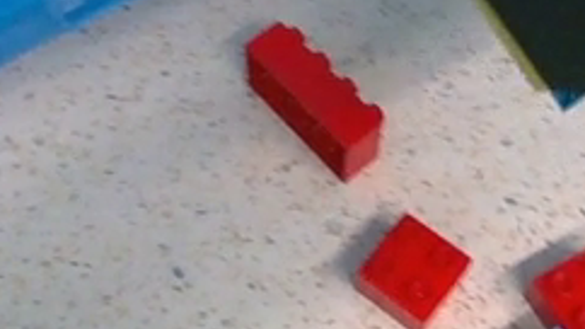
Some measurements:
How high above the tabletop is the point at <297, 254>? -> It's 0 millimetres up.
